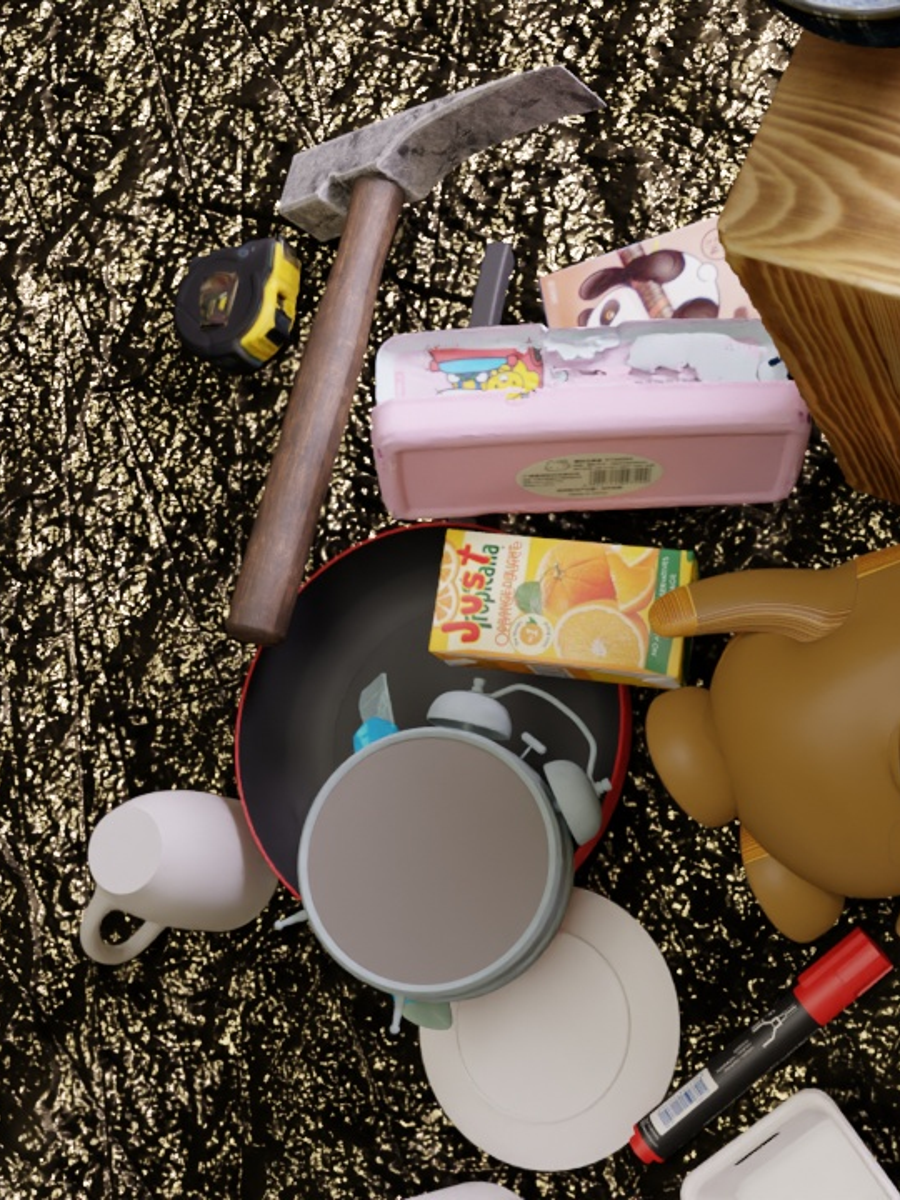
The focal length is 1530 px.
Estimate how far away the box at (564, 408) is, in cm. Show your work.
Opposite edges: (372, 428), (805, 405)
Real span across the view ≈ 20.6 cm
Span in the image = √((805 − 372)² + (428 − 405)²) = 434 px
Distance = focal length × real span / span in the image = 1530 × 20.6 / 434 = 72.6 cm
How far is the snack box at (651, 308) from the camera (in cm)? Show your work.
Opposite edges: (546, 372), (788, 372)
Real span across the view ≈ 12.5 cm
Span in the image = 788 − 546 = 242 px
Distance = focal length × real span / span in the image = 1530 × 12.5 / 242 = 79.0 cm
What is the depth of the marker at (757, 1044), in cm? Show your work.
Opposite edges: (633, 1151), (877, 944)
Real span across the view ≈ 14.6 cm
Span in the image = √((877 − 633)² + (1151 − 944)²) = 320 px
Distance = focal length × real span / span in the image = 1530 × 14.6 / 320 = 69.8 cm
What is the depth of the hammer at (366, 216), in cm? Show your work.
Opposite edges: (563, 69), (227, 628)
Real span across the view ≈ 33.4 cm
Span in the image = √((563 − 227)² + (628 − 69)²) = 652 px
Distance = focal length × real span / span in the image = 1530 × 33.4 / 652 = 78.4 cm
